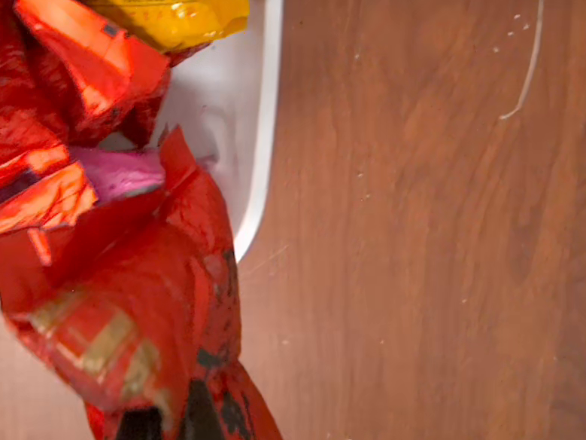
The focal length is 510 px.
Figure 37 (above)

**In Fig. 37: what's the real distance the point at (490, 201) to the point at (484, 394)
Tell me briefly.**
About 3.6 inches, straight-line.

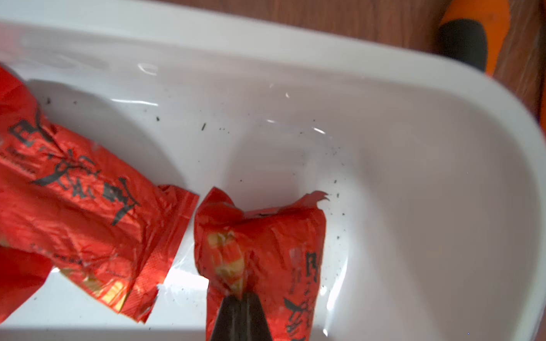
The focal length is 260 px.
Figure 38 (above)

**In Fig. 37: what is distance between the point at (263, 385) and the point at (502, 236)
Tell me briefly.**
5.3 inches or so.

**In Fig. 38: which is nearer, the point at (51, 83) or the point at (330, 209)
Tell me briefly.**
The point at (51, 83) is closer.

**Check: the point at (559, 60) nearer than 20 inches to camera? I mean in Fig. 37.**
Yes

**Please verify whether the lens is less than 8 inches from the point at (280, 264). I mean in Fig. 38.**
Yes

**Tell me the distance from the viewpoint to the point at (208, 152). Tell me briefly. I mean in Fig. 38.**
Looks like 4.4 inches.

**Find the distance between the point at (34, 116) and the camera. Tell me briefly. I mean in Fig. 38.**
Somewhere near 3.0 inches.

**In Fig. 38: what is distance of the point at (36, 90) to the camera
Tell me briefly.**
I'd estimate 3.6 inches.

